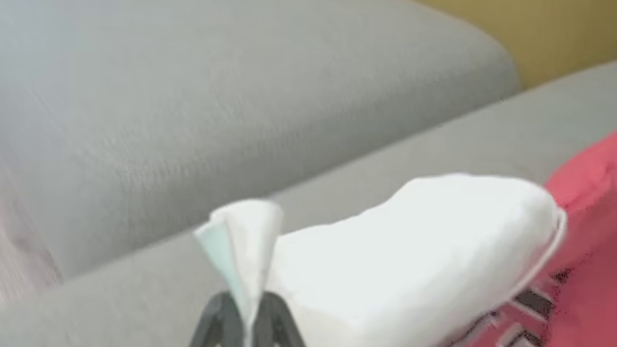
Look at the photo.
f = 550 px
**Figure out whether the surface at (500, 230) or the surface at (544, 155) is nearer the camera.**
The surface at (500, 230)

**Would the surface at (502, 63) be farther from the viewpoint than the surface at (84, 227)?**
Yes

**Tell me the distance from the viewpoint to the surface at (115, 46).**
622 mm

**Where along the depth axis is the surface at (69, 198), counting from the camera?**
505 mm

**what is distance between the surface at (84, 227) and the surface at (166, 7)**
335 mm

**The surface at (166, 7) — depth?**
712 mm

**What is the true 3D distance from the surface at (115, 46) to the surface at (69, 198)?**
200 mm

